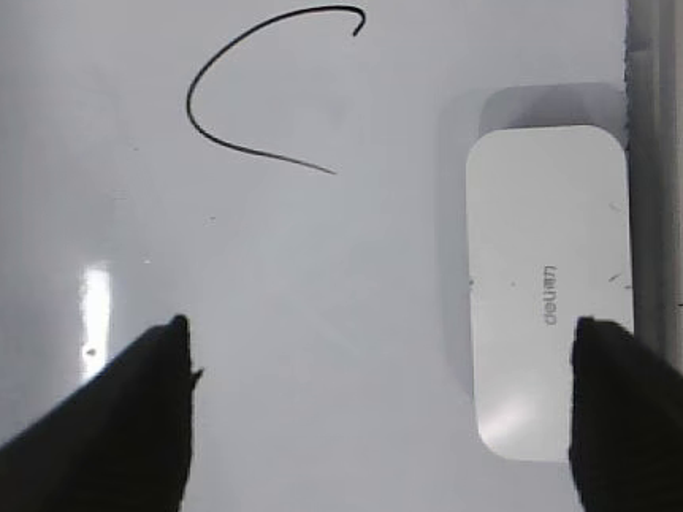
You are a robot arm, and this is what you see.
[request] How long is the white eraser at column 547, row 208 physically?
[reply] 12.7 centimetres.
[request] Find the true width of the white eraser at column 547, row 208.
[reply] 5.8 centimetres.
